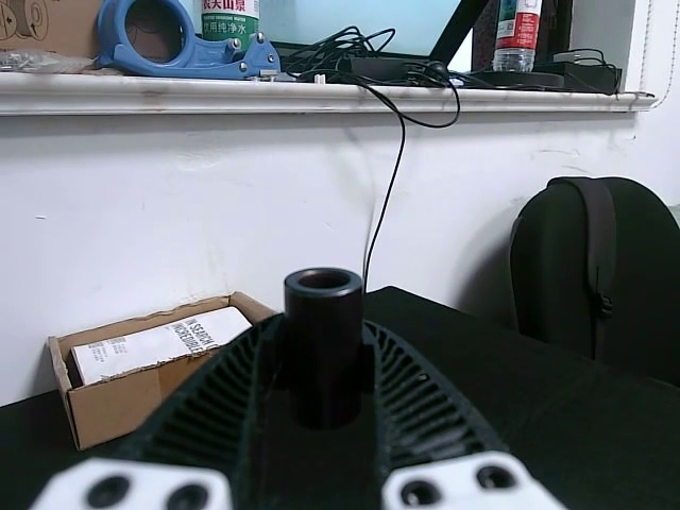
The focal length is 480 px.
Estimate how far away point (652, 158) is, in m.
1.255
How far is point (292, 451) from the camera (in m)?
0.359
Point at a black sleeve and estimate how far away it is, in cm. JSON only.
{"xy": [322, 318], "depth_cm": 11.5}
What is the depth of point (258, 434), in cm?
9.5
